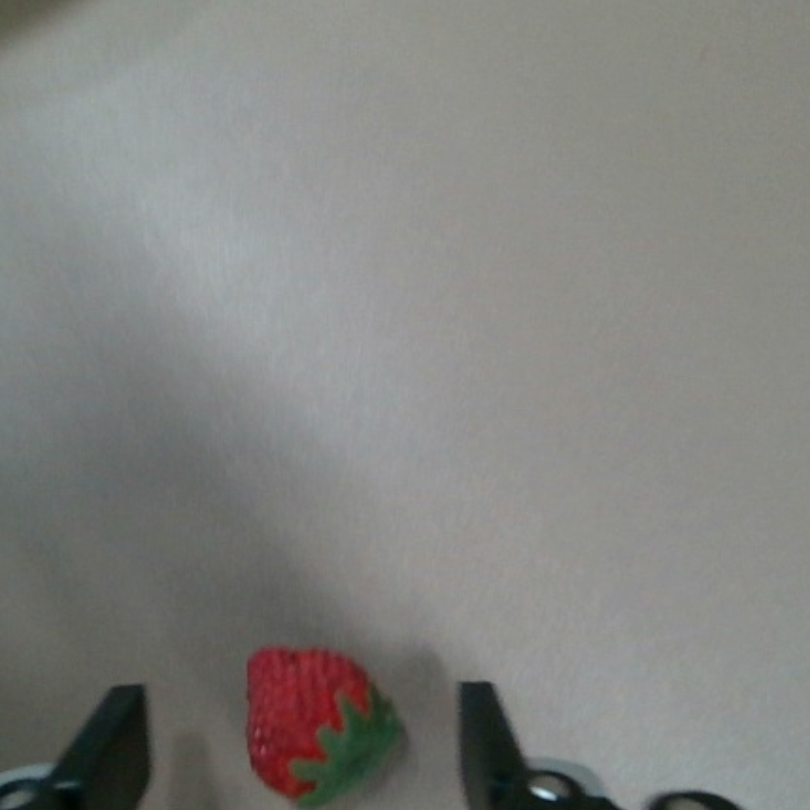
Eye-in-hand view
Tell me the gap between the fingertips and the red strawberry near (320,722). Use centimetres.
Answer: 1.5 centimetres
